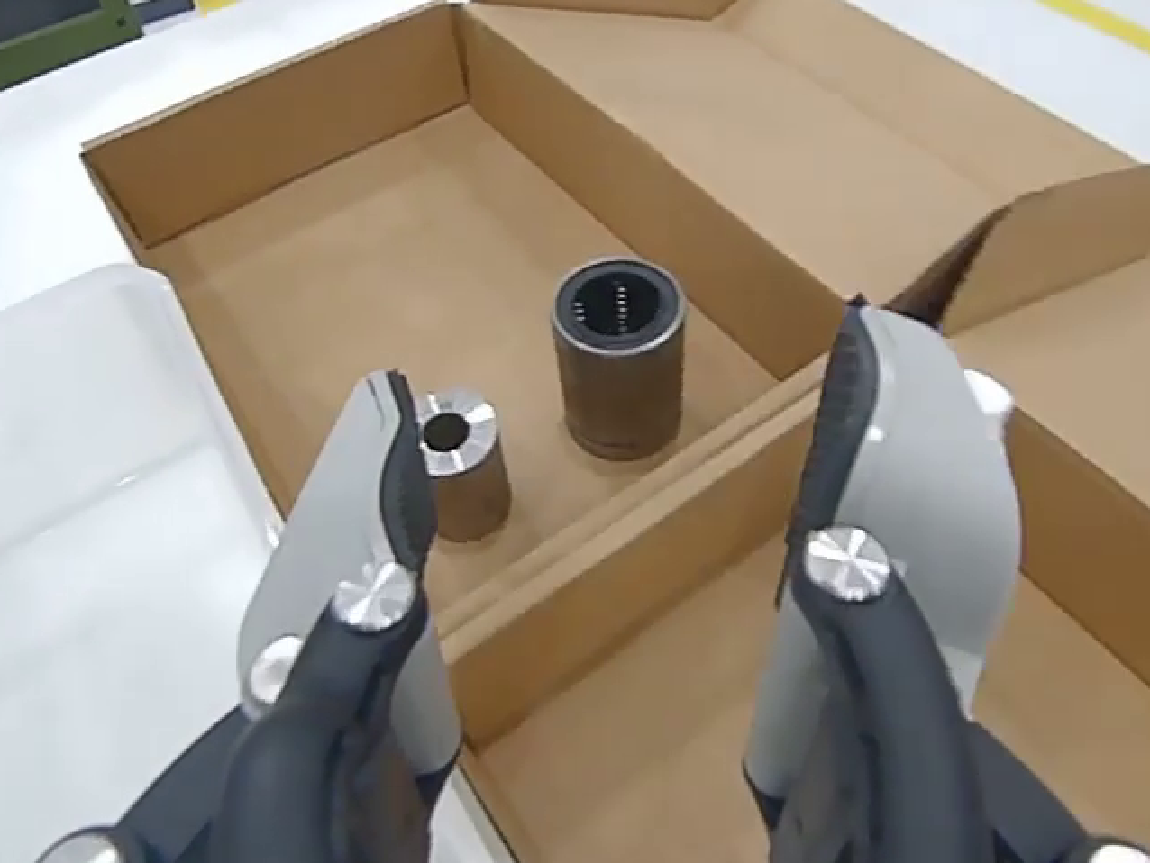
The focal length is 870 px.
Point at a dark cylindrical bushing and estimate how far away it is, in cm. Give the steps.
Pixel: (617, 420)
Edges: (619, 258), (619, 460)
Size in the image = 460 - 258 = 202 px
Actual size ≈ 8.4 cm
Depth = focal length × actual size / size in the image = 870 × 8.4 / 202 = 36.2 cm
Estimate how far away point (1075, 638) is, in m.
0.315
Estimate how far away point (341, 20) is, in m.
0.606
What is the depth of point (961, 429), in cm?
10.0
